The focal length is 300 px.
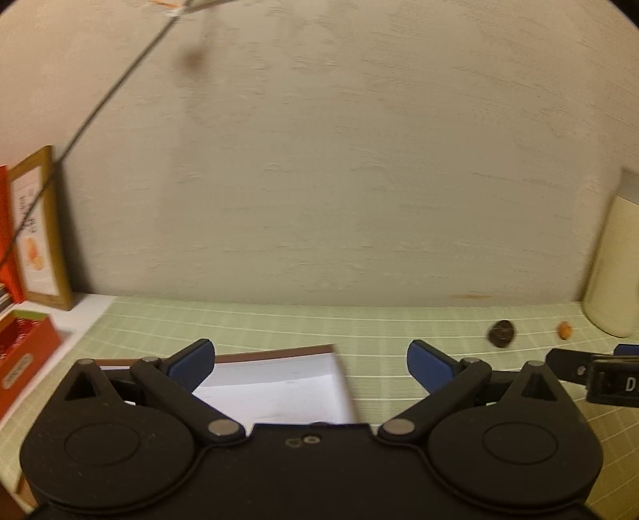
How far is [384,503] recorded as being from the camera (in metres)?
0.04

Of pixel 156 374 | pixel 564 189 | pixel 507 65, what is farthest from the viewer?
pixel 564 189

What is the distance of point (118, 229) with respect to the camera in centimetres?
46.8

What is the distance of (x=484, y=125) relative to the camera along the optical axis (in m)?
0.33

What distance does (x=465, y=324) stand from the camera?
0.39 metres

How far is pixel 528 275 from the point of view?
0.41m

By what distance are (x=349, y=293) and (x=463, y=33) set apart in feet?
1.44

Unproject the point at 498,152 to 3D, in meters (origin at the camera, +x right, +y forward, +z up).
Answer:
(0.261, 0.342, 0.167)

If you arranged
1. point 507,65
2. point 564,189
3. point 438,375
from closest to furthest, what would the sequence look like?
point 438,375, point 507,65, point 564,189

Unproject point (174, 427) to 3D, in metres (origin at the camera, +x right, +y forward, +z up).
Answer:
(-0.032, 0.056, -0.036)

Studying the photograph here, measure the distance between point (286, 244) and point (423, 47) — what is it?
351mm

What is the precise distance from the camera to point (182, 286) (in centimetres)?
50.0

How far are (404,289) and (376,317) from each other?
0.236 ft

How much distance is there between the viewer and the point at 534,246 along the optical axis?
38.8 centimetres

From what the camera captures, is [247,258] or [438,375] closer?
[438,375]

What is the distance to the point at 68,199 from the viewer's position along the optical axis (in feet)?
1.49

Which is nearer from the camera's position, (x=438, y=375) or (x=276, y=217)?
(x=438, y=375)

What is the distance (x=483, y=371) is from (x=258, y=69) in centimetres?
42.1

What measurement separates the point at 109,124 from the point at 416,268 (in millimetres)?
573

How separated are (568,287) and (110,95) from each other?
2.560 feet

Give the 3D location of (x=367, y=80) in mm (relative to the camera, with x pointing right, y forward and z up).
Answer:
(70, 330, 249)

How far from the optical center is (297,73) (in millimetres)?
337

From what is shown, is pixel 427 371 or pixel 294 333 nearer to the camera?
pixel 427 371
